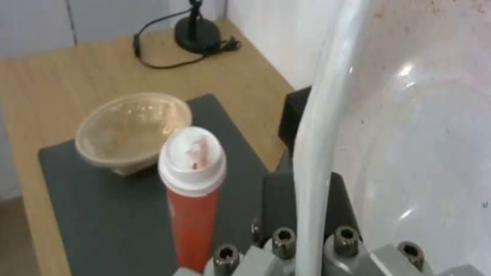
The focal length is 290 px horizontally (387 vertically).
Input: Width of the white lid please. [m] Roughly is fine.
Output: 0.09 m
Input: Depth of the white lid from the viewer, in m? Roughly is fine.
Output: 0.36 m
